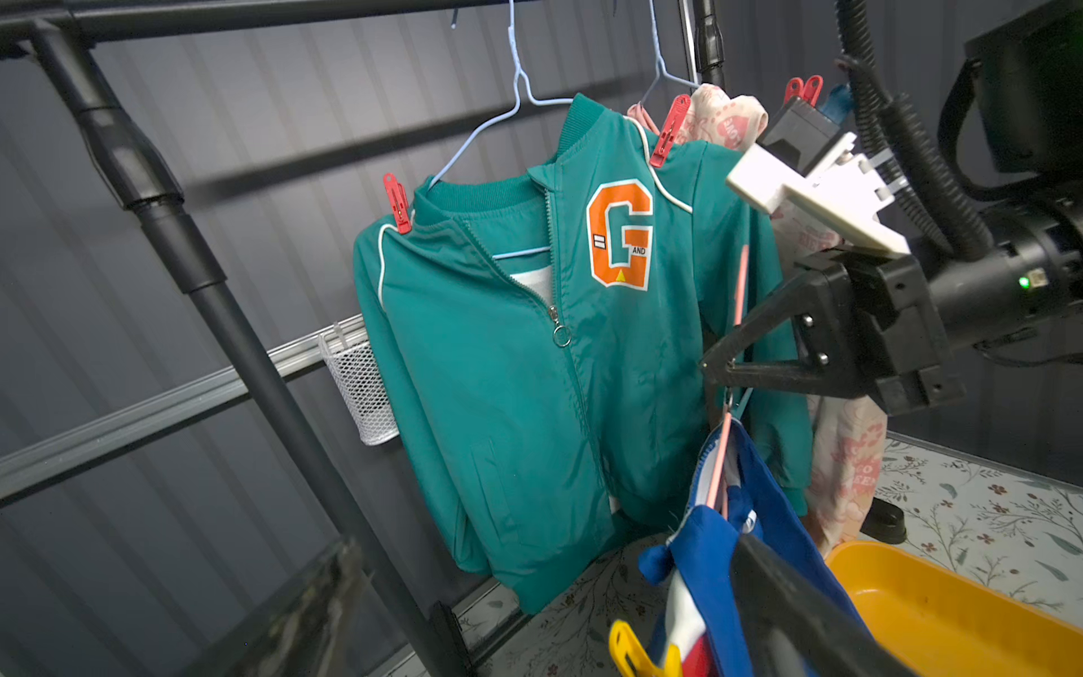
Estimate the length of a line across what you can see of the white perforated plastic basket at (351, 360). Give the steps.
Real size ~ 15.6 cm
Edge pixels: (334, 325), (388, 439)
Size in the image = sqrt((388 - 334)**2 + (439 - 325)**2) = 126 px
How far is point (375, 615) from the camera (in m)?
0.58
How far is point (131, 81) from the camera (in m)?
0.37
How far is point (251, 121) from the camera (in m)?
0.42
